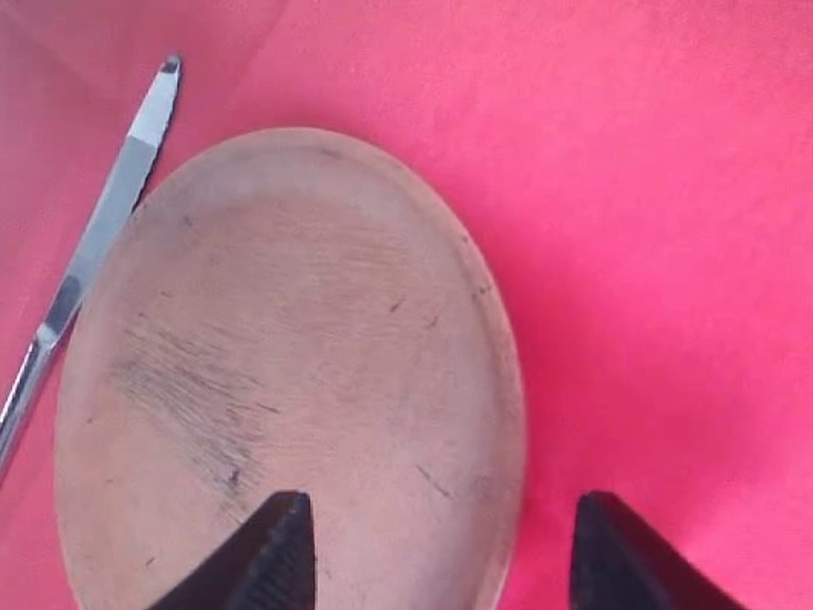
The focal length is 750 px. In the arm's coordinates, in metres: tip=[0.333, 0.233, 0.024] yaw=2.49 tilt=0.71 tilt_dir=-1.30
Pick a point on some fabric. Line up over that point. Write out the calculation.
Fabric: pixel (689, 182)
Spot straight below the gripper: (519, 526)
Gap right in the image ≈ 0.028 m
Gap up in the image ≈ 0.064 m
Image right, in the arm's axes = (cos(yaw), sin(yaw)) = (cos(2.49), sin(2.49)) = (-0.795, 0.606)
Image up, in the arm's axes = (-sin(yaw), cos(yaw)) = (-0.606, -0.795)
Move = gap right × image right + gap up × image up = 0.028 × (-0.795, 0.606) + 0.064 × (-0.606, -0.795) = (-0.061, -0.034) m
Goal = tip + move = (0.333, 0.233) + (-0.061, -0.034) = (0.272, 0.199) m
Distance to move = √((-0.061)² + (-0.034)²) = 0.070 m
Lined up before moving (within 0.02 m)? 0.070 ≥ 0.02, so no
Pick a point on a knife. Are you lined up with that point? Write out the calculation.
Knife: pixel (139, 152)
Spot straight below the gripper: (519, 526)
Gap right in the image ≈ -0.139 m
Gap up in the image ≈ 0.094 m
Image right, in the arm's axes = (cos(yaw), sin(yaw)) = (cos(2.49), sin(2.49)) = (-0.795, 0.606)
Image up, in the arm's axes = (-sin(yaw), cos(yaw)) = (-0.606, -0.795)
Move = gap right × image right + gap up × image up = -0.139 × (-0.795, 0.606) + 0.094 × (-0.606, -0.795) = (0.054, -0.159) m
Goal = tip + move = (0.333, 0.233) + (0.054, -0.159) = (0.387, 0.074) m
Distance to move = √(0.054² + (-0.159)²) = 0.168 m
Lined up (within 0.02 m)? 0.168 ≥ 0.02, so no
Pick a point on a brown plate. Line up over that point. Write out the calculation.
Brown plate: pixel (292, 327)
Spot straight below the gripper: (519, 526)
Gap right in the image ≈ -0.066 m
Gap up in the image ≈ 0.039 m
Image right, in the arm's axes = (cos(yaw), sin(yaw)) = (cos(2.49), sin(2.49)) = (-0.795, 0.606)
Image up, in the arm's axes = (-sin(yaw), cos(yaw)) = (-0.606, -0.795)
Move = gap right × image right + gap up × image up = -0.066 × (-0.795, 0.606) + 0.039 × (-0.606, -0.795) = (0.029, -0.071) m
Goal = tip + move = (0.333, 0.233) + (0.029, -0.071) = (0.362, 0.162) m
Distance to move = √(0.029² + (-0.071)²) = 0.077 m
Lined up before moving (within 0.02 m)? 0.077 ≥ 0.02, so no
